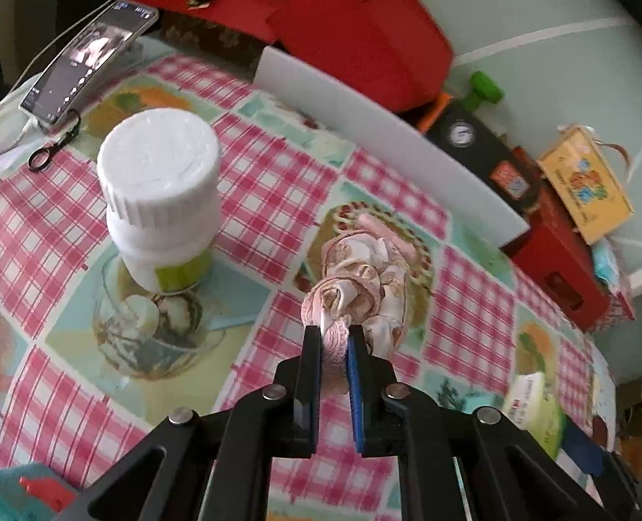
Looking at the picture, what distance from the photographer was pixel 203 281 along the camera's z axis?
0.595 feet

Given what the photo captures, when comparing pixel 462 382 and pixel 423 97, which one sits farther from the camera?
pixel 423 97

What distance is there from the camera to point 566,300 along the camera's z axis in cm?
41.7

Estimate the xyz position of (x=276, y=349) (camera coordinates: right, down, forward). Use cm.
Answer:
(-2.8, 5.5, 18.0)

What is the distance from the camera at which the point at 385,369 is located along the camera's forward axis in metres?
0.089

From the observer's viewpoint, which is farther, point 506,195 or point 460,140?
point 506,195

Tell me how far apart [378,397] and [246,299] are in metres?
0.129

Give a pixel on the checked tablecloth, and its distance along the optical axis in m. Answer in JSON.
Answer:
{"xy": [257, 196], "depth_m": 0.222}

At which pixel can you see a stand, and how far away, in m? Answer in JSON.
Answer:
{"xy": [133, 53], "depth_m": 0.229}

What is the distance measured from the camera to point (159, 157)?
3.63 inches

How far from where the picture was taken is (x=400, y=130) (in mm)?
306

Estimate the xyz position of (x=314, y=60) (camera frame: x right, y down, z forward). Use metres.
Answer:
(-0.009, -0.230, 0.288)

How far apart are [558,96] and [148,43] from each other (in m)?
0.705

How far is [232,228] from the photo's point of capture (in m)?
0.204

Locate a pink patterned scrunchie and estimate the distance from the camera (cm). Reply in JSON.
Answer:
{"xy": [360, 286], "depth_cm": 13.5}

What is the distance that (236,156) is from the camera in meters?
0.228

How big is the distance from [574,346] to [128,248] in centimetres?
54.1

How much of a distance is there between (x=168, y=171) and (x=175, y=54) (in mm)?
292

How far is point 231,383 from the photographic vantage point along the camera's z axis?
159 mm

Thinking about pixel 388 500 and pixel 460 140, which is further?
pixel 460 140
